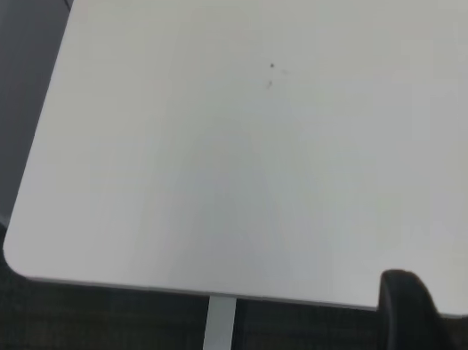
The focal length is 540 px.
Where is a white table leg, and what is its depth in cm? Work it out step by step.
Location: (220, 324)
Edges: (206, 328), (232, 331)
Apparent span = √((232 - 206)² + (331 - 328)²) = 26 px
Physical span ≈ 5.7 cm
Distance from the camera = focal length · physical span / apparent span = 540 · 5.7 / 26 = 118.4 cm
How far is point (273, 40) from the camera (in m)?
0.557
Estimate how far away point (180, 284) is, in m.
0.463
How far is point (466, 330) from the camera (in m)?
1.194
